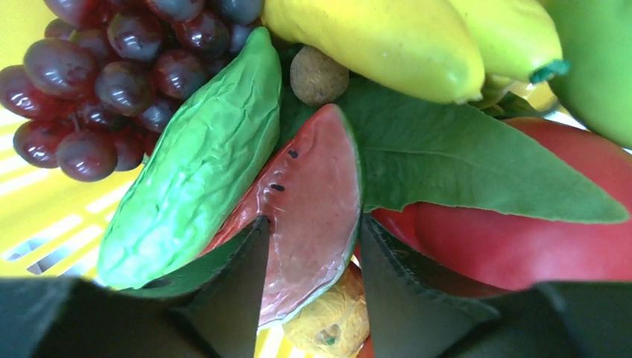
<question>Test item: indicate whether the red tomato located at (510,250) is located left or right of the gripper.</question>
<answer>Right.</answer>
<question>With a tolerance of 2 inches, is the gripper pointed at the yellow fruit located at (402,41)?</question>
<answer>No.</answer>
